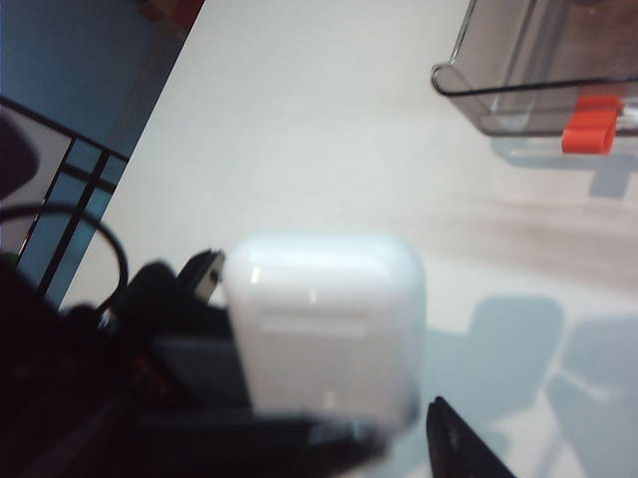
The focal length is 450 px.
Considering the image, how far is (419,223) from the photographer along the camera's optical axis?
11.76 inches

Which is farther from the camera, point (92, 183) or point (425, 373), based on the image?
point (92, 183)

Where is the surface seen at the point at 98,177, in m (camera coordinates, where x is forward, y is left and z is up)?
(2.377, 1.181, 0.312)

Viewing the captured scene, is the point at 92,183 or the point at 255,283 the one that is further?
the point at 92,183

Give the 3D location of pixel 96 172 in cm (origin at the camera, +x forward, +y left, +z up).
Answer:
(237.0, 118.8, 33.7)

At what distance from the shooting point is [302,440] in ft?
0.315

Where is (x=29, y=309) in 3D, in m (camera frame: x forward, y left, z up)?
(0.135, 0.088, -0.021)

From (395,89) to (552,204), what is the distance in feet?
0.557

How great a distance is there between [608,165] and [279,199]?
25.9 cm

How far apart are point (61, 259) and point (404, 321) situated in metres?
2.572

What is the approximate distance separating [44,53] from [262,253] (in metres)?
2.915

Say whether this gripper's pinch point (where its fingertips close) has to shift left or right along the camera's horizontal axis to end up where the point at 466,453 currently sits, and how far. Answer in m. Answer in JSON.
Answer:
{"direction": "right", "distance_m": 0.034}

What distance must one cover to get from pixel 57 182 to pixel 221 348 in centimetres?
251.6

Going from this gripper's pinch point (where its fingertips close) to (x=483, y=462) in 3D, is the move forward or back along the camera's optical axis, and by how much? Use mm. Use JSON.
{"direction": "back", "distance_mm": 17}

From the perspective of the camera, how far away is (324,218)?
1.190ft

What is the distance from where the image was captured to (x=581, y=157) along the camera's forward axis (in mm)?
243

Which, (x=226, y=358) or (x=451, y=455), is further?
(x=226, y=358)

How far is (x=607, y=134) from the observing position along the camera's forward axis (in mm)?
162

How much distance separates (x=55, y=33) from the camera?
2430 millimetres

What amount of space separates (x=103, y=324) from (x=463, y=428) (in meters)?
0.109

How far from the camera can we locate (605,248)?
0.720 ft

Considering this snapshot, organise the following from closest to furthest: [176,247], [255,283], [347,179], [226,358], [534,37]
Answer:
[255,283]
[226,358]
[534,37]
[347,179]
[176,247]

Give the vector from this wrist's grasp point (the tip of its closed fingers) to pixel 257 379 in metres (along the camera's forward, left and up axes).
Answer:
(0.004, 0.006, 0.006)

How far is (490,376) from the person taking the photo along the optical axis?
0.763 ft

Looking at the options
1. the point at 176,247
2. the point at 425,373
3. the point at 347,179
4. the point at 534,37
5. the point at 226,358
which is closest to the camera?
the point at 226,358

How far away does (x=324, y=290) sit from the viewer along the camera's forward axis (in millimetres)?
85

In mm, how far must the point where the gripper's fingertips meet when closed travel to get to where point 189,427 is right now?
23
